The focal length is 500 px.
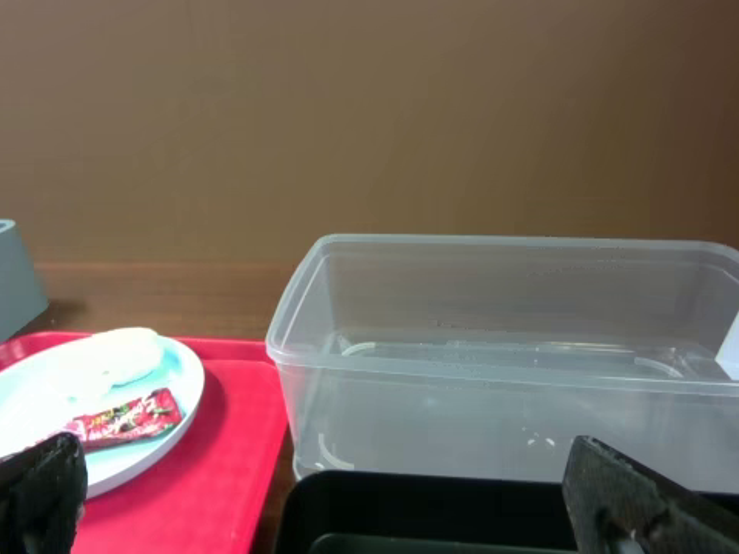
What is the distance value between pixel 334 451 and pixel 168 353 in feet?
0.607

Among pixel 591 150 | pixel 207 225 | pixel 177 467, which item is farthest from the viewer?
pixel 207 225

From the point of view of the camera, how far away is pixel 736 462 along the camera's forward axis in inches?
10.53

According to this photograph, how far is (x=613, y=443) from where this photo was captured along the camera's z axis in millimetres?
269

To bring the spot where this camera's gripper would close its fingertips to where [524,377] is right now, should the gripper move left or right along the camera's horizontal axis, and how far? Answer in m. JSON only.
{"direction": "right", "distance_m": 0.085}

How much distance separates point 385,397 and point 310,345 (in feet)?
0.340

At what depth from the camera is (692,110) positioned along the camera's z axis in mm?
544

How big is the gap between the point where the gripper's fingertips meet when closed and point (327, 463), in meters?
0.240

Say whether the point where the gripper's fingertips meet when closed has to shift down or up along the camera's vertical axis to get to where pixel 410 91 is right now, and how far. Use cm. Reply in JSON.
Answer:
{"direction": "up", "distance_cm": 23.4}

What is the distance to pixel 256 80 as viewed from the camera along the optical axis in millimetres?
541

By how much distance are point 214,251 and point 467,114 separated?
13.68 inches

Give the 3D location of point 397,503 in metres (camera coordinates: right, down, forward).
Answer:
(0.015, 0.124, 0.274)

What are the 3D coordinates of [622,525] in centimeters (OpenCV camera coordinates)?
(4.0, 3.9, 8.2)

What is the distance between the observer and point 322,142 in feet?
1.867

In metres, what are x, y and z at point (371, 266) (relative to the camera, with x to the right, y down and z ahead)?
(0.001, -0.008, 0.423)

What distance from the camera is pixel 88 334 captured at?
17.36 inches

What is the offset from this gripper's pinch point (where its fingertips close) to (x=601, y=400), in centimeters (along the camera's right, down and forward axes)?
(12.2, 2.6, 16.1)

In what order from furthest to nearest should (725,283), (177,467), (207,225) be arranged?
(207,225), (725,283), (177,467)

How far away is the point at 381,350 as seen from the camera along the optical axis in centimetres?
44.7

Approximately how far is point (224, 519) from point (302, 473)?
5.4 cm

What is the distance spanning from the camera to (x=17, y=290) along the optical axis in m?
0.478

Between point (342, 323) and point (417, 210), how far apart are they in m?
0.211

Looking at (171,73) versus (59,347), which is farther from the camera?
(171,73)

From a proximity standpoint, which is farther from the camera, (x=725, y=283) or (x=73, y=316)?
(x=73, y=316)

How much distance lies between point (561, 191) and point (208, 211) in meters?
0.418

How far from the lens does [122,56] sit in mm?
531

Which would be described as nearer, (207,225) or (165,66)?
(165,66)
